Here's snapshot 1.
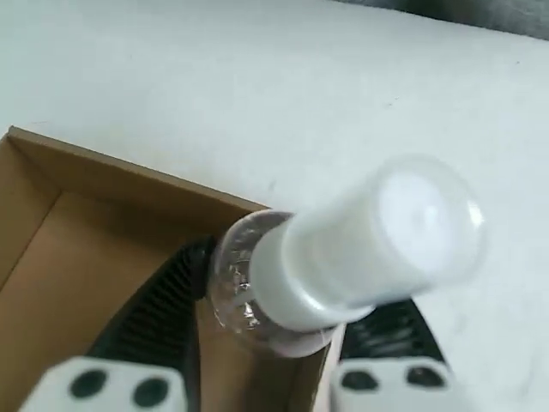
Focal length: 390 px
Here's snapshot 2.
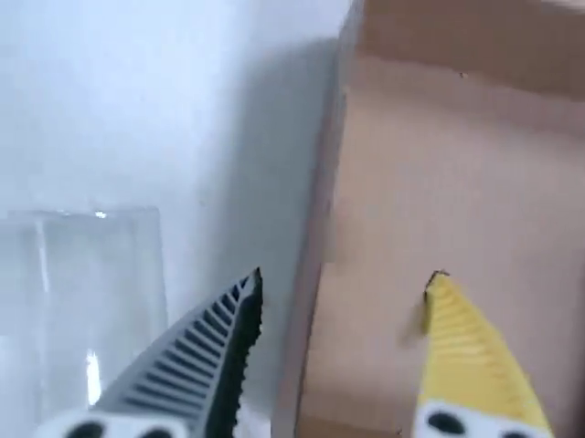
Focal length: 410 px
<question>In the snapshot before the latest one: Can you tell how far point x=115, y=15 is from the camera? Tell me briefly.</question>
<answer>The camera is 275mm from point x=115, y=15.</answer>
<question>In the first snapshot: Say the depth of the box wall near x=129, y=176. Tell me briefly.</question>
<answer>173mm, roughly.</answer>
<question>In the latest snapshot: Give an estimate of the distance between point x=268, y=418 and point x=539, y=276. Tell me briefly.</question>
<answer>About 121mm, straight-line.</answer>
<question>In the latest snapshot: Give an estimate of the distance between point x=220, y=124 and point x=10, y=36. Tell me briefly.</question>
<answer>Around 81mm, point to point.</answer>
